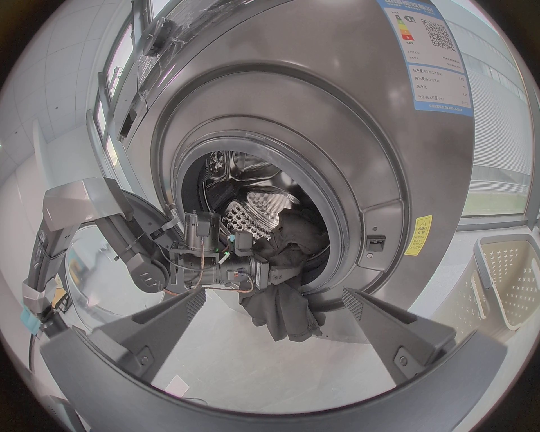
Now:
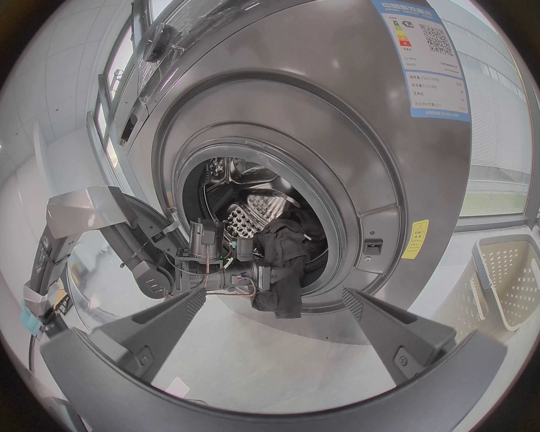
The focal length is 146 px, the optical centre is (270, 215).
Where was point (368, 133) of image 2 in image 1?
[372, 126]
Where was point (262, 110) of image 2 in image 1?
[264, 103]
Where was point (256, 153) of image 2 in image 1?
[257, 147]
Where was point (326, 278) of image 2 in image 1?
[327, 275]
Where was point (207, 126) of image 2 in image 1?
[207, 119]
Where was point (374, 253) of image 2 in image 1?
[377, 250]
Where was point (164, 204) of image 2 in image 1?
[163, 201]
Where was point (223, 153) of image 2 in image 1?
[223, 146]
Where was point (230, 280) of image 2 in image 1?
[226, 275]
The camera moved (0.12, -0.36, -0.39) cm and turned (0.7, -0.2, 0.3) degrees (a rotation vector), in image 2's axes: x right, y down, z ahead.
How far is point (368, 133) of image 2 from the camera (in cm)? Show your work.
Match in image 1: (372, 126)
Lens distortion: too large to triangulate
Depth by eye ≈ 9.2 cm
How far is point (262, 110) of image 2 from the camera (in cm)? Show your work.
Match in image 1: (264, 103)
Lens distortion: too large to triangulate
Depth by eye ≈ 11.8 cm
